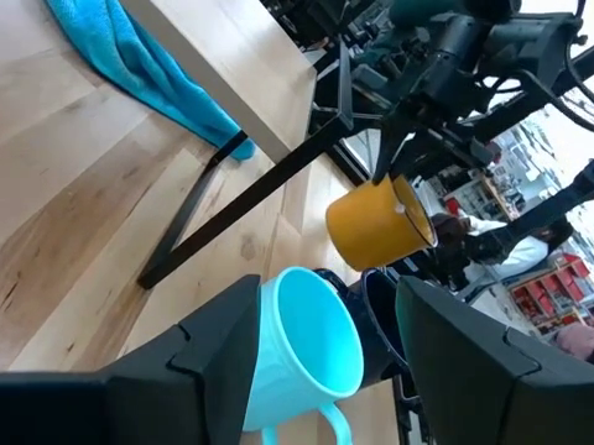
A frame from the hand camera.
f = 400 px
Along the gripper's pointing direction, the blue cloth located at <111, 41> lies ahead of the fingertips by 32.8 cm.
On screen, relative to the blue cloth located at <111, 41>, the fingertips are lower.
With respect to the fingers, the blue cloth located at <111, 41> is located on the left.
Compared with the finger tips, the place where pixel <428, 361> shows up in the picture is lower.
